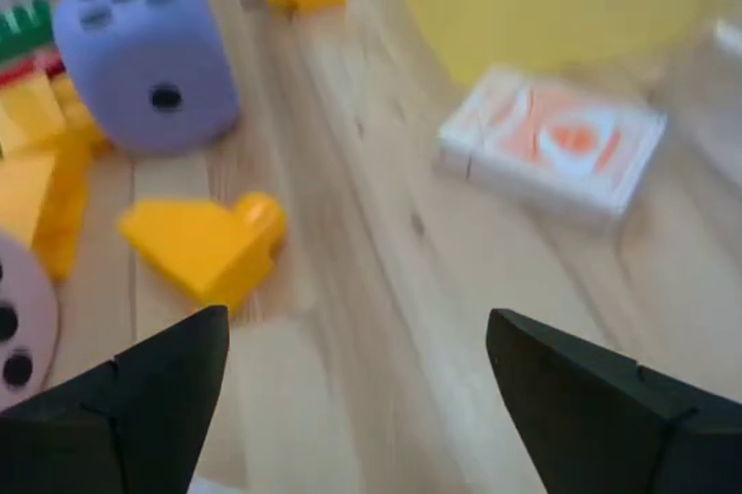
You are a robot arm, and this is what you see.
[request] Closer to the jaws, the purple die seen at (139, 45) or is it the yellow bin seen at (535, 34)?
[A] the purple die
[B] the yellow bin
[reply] A
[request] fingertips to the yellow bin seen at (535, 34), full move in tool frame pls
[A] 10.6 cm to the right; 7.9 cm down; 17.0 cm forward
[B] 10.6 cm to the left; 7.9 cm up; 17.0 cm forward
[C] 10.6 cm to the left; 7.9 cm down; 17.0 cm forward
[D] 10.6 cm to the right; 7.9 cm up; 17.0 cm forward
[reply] D
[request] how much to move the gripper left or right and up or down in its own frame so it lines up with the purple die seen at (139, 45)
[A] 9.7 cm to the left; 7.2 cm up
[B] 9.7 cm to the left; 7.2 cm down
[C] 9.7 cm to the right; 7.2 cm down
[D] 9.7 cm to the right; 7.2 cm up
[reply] A
